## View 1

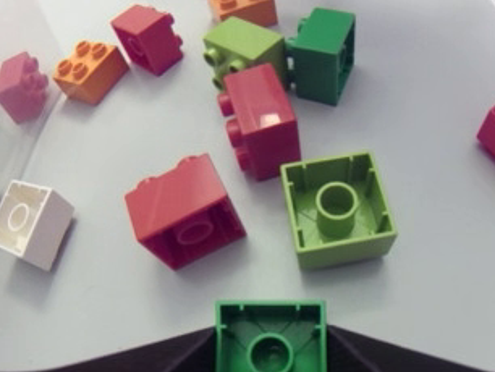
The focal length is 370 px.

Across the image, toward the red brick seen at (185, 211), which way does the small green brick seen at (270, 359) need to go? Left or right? Left
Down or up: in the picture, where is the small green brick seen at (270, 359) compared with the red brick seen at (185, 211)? Down
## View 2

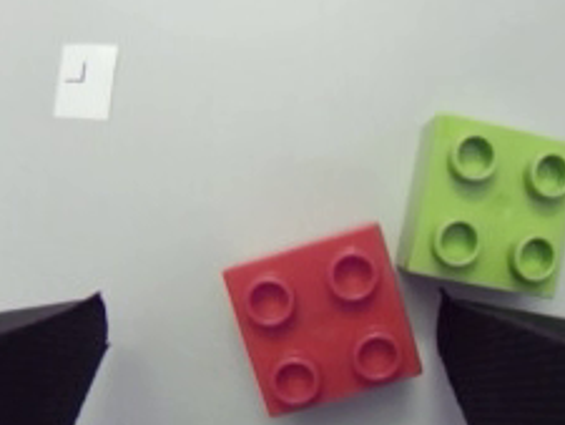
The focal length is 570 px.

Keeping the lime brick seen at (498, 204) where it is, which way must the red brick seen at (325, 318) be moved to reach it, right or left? Right
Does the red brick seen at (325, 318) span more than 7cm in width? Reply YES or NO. NO
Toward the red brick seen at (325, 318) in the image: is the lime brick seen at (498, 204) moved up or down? Down
